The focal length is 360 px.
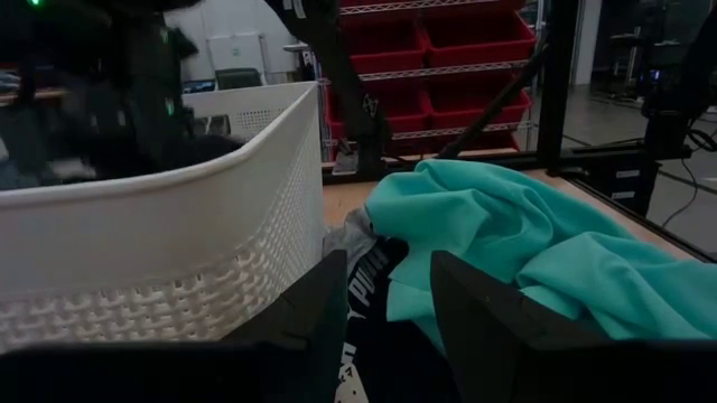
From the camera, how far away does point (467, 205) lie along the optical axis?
8.96 inches

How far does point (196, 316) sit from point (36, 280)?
4.1 centimetres

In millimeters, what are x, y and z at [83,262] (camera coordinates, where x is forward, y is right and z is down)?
(94, -73, 15)

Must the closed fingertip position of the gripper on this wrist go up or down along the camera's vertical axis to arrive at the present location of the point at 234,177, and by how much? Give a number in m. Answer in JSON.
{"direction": "up", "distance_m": 0.027}

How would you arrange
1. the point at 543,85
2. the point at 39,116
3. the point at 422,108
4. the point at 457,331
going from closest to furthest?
1. the point at 457,331
2. the point at 39,116
3. the point at 543,85
4. the point at 422,108

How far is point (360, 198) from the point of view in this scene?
65.9 cm

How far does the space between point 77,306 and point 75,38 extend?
0.21 metres

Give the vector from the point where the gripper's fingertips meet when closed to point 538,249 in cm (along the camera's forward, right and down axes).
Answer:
(11.6, 10.0, 0.8)

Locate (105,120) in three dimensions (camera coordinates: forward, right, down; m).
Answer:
(0.220, -0.157, -0.052)

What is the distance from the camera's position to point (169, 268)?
3.86 inches

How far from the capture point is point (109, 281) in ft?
0.32

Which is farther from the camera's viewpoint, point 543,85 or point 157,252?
point 543,85

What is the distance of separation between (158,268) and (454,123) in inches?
81.74

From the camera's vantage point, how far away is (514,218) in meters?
0.23

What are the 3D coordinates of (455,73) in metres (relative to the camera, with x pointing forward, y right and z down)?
(2.012, 0.522, -0.734)

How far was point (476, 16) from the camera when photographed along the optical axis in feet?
6.58

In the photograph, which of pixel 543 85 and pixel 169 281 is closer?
pixel 169 281

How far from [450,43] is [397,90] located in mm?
403

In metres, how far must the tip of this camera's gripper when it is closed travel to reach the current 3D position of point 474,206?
0.13

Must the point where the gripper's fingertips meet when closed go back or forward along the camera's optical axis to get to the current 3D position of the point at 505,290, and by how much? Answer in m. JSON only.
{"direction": "back", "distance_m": 0.031}

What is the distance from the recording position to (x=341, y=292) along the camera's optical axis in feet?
0.28

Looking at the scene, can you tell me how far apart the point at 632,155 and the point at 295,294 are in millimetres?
883

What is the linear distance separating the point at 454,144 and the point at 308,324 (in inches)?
28.80

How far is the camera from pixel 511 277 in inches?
9.13

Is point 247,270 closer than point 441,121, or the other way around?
point 247,270

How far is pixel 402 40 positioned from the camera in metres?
2.04

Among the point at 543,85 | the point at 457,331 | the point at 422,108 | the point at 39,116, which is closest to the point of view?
the point at 457,331
